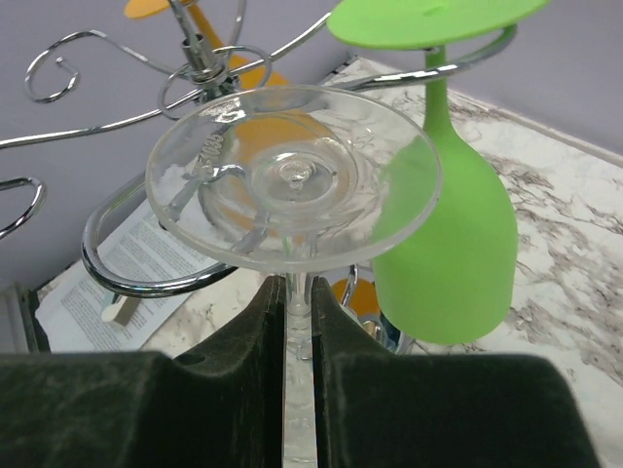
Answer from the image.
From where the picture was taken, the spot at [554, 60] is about 17.9 inches away.
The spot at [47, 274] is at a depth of 25.6 inches.
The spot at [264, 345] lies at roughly 3.3 inches from the camera.
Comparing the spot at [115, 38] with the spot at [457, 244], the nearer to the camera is the spot at [457, 244].
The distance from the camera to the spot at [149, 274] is 21.8 inches.
